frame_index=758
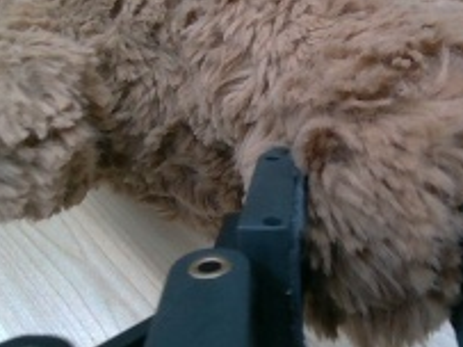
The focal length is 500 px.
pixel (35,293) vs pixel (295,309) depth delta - 152 mm
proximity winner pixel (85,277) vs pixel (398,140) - pixel (398,140)
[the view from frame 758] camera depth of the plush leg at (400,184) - 79 mm
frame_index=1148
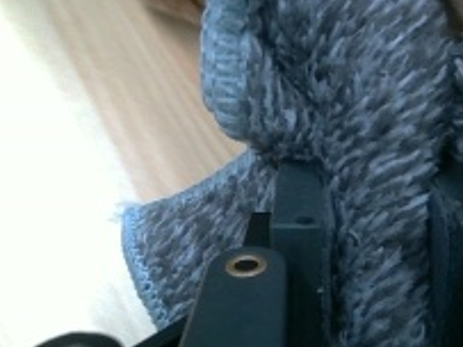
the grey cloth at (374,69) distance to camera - 80 mm
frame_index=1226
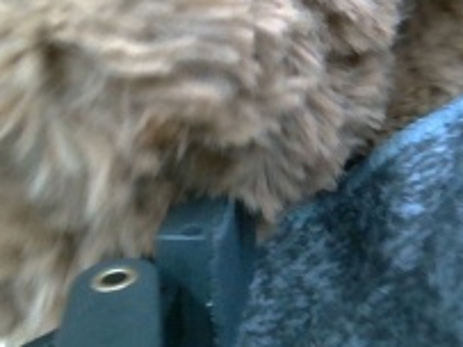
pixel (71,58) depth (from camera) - 82 mm
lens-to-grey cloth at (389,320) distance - 112 mm
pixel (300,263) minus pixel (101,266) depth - 41 mm
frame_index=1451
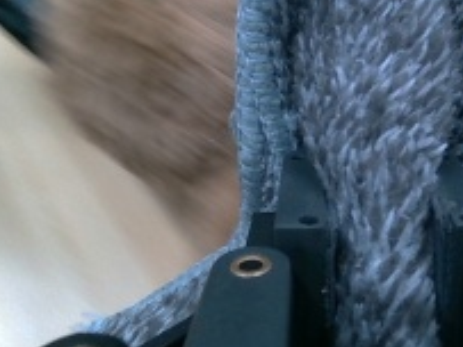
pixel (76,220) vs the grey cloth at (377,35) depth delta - 206 mm
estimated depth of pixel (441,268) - 75 mm
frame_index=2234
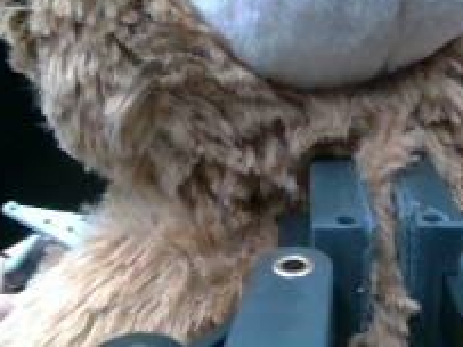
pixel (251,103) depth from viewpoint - 113 mm
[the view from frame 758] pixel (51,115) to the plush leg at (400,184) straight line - 94 mm
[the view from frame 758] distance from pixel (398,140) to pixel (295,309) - 33 mm
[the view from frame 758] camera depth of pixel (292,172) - 90 mm
